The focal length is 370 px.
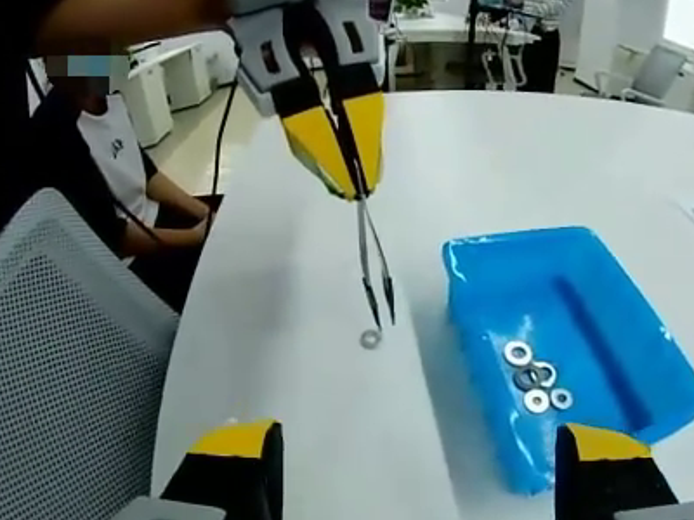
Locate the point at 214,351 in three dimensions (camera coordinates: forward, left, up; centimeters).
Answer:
(26.0, 10.3, -6.7)

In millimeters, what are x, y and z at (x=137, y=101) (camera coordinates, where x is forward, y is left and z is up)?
(2590, 1882, 1328)

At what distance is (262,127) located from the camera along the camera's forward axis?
61.0cm

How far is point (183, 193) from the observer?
90.5cm

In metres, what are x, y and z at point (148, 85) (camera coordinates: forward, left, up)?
(2.594, 1.807, 1.467)

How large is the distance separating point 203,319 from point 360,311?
13.0 cm

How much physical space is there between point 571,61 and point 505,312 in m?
4.705

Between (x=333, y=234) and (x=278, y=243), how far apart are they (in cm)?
5.4

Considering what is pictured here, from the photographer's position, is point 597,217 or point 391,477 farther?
point 597,217

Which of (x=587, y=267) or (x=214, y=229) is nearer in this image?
(x=587, y=267)

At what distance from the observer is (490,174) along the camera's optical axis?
408 mm

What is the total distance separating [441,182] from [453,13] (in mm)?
4083

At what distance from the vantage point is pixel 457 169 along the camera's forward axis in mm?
423

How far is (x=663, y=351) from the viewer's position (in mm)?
152

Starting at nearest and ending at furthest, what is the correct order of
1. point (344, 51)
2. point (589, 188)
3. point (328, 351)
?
point (344, 51) < point (328, 351) < point (589, 188)

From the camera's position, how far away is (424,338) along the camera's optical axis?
24.6 centimetres

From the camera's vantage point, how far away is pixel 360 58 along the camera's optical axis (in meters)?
0.171

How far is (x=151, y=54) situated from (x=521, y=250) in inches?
175.59

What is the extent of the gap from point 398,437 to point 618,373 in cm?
15.5

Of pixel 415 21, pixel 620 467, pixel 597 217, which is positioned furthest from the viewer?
pixel 415 21

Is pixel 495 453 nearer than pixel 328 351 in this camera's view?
Yes

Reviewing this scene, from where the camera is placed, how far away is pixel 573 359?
8.20 inches

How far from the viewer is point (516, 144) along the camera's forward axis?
1.541 ft
